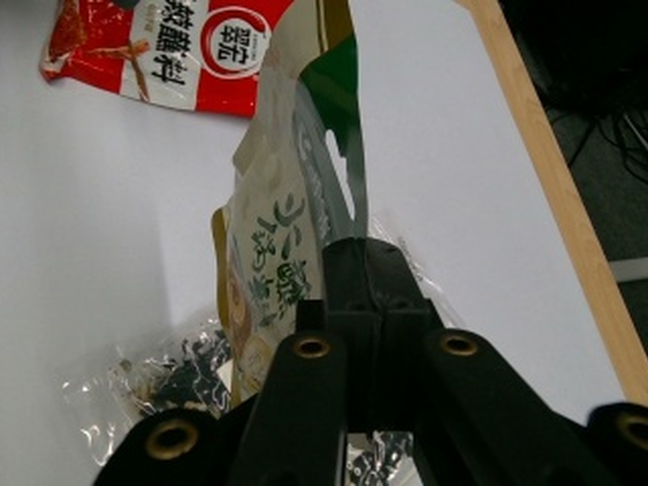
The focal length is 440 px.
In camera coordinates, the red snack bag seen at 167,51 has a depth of 366 mm.
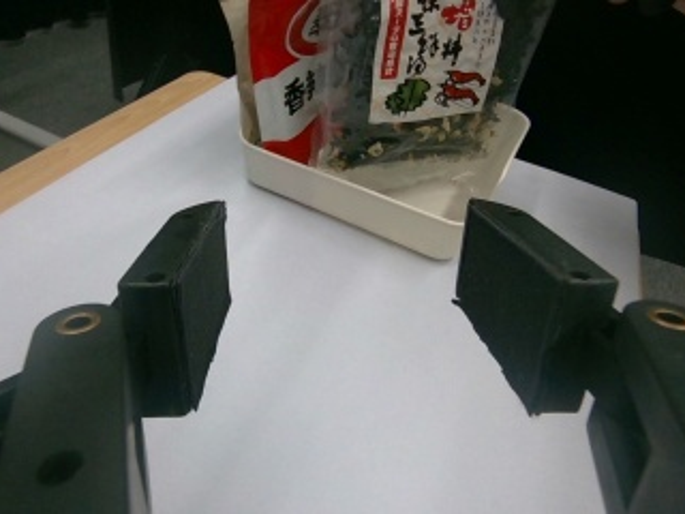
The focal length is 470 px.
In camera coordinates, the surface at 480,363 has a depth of 340 mm.
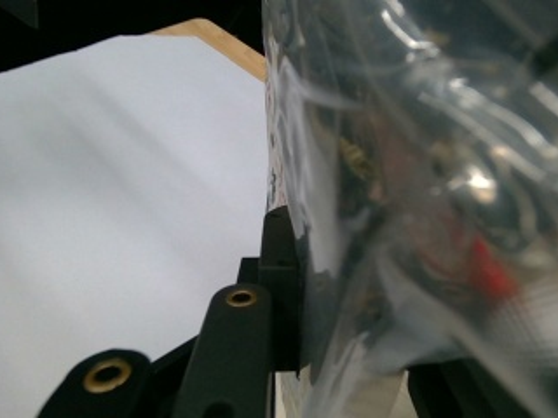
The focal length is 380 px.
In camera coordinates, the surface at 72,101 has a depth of 534 mm.
